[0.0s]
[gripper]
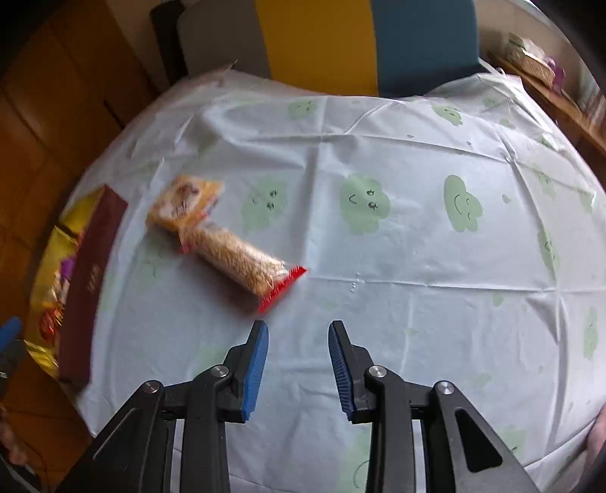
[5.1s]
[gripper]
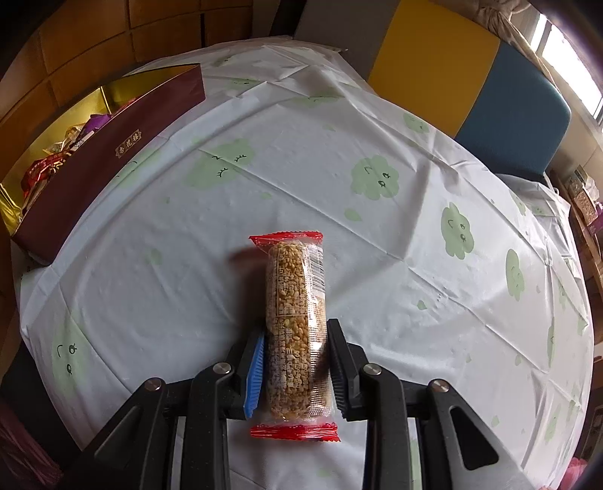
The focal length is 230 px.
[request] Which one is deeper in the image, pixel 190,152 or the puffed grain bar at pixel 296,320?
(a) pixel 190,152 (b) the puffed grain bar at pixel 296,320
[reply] a
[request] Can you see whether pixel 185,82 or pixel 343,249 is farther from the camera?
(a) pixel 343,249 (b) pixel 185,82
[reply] b
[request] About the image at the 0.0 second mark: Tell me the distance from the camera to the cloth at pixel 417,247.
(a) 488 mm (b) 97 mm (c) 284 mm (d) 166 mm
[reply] d
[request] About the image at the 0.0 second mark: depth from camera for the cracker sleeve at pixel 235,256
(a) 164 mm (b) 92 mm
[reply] a
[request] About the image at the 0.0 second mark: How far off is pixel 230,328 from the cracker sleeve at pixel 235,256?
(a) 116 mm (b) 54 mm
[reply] b
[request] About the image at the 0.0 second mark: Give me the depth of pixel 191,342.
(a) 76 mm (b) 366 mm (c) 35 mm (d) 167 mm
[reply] d
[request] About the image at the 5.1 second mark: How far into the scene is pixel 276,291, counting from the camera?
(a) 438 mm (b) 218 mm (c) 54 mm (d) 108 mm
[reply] d
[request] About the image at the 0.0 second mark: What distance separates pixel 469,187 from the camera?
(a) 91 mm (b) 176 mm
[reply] b
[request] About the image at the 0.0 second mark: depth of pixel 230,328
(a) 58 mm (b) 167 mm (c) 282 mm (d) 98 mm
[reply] b
